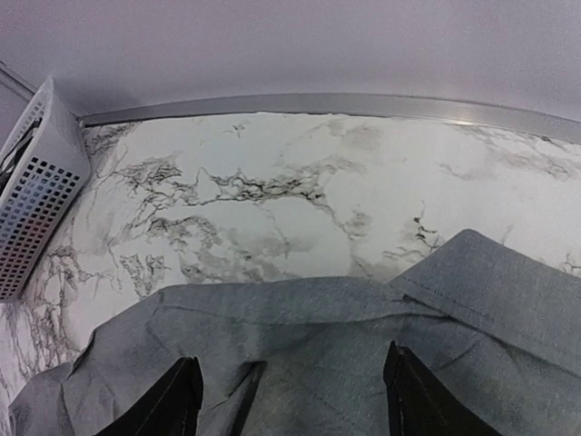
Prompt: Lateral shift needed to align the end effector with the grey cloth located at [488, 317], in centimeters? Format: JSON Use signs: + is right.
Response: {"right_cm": 10.5}

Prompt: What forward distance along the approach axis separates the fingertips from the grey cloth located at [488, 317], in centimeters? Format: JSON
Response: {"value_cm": 3.3}

